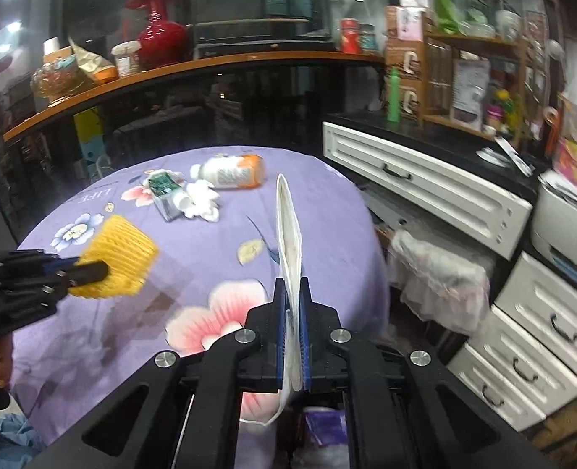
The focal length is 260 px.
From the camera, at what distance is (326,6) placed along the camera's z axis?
0.919m

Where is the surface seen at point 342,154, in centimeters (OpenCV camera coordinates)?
(20.1, -29.3, 90.6)

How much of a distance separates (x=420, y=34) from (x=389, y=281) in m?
0.902

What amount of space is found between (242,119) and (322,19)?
3.052 ft

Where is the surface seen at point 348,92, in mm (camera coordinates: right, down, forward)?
(347, -818, 1305)

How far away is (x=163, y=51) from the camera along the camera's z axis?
72.8 centimetres

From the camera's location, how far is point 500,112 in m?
0.523

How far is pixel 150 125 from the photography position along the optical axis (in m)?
1.507

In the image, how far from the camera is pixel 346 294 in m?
0.258

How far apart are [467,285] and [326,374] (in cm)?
65.9

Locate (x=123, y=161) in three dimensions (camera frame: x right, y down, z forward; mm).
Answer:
(-748, -317, 959)

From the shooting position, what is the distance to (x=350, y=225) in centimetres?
35.6

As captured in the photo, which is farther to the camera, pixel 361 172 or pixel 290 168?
pixel 361 172

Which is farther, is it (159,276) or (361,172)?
(361,172)

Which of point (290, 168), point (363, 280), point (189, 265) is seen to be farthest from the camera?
point (290, 168)

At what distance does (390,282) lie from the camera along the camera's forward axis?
2.695ft

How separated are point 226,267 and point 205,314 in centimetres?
7.1

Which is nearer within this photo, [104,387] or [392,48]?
[104,387]

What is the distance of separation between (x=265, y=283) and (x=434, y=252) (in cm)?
57.2

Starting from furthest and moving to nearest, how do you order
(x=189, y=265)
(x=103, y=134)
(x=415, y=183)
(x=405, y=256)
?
1. (x=103, y=134)
2. (x=405, y=256)
3. (x=415, y=183)
4. (x=189, y=265)

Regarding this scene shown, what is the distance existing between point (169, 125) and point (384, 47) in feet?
4.913

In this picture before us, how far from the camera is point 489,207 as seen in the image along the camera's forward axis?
0.457 m

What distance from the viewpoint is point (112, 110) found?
1231 mm
